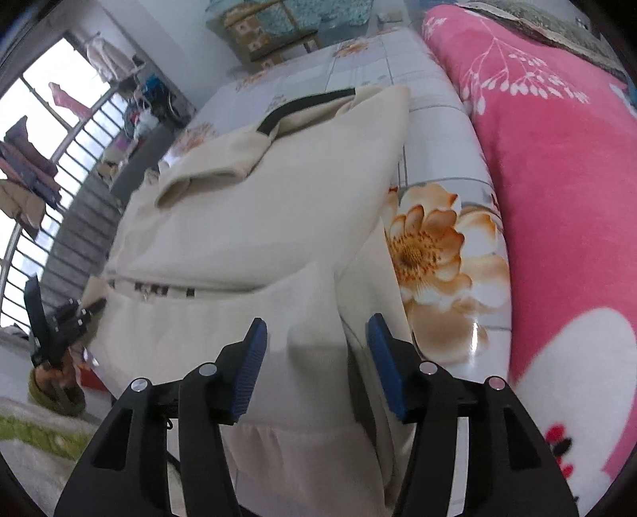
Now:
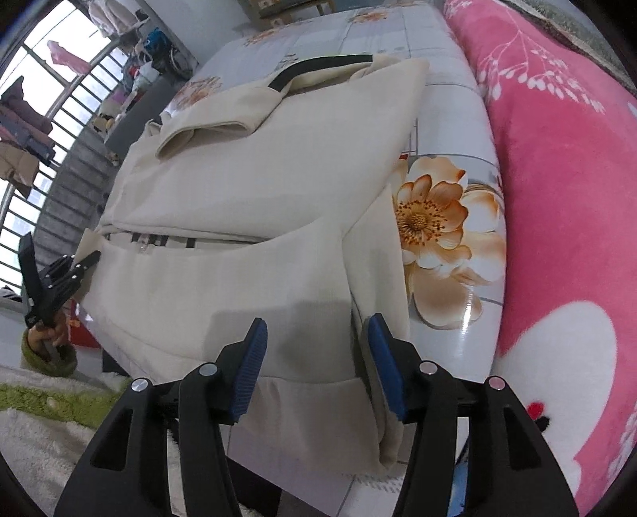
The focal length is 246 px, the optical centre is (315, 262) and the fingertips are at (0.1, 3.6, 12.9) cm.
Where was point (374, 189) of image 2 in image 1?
[365, 228]
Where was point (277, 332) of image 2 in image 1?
[275, 378]
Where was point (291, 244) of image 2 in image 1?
[285, 290]
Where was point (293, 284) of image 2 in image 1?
[289, 330]
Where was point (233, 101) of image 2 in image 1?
[225, 148]
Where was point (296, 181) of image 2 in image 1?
[288, 227]
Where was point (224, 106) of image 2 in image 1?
[216, 154]
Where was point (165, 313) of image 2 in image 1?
[169, 363]
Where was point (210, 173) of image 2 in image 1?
[207, 222]
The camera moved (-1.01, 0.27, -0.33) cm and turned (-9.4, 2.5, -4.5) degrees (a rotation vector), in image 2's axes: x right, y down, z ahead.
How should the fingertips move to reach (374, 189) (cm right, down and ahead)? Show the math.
Same point in image 1: (365, 228)
Lens distortion: too large to triangulate
Depth by eye ≈ 14.3 cm
Right of the camera ≈ 3.6 cm
Down from the camera ≈ -4.5 cm
From the fingertips = (right, down, depth) - fingertips = (3.6, -4.5, 14.3) - (0.1, 3.6, 12.9) = (3.5, -8.1, 1.4) cm
Would closing now pinch that exact spot? no
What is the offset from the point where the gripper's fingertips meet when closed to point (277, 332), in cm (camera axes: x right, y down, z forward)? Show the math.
Same point in image 1: (275, 378)
Lens distortion: too large to triangulate
Depth by eye ≈ 13.9 cm
Right of the camera ≈ -2.2 cm
Down from the camera ≈ 4.1 cm
From the fingertips = (right, down, depth) - fingertips = (-2.2, 4.1, 13.9) - (0.1, 3.6, 12.9) = (-2.3, 0.5, 1.0) cm
Would closing now pinch that exact spot? maybe
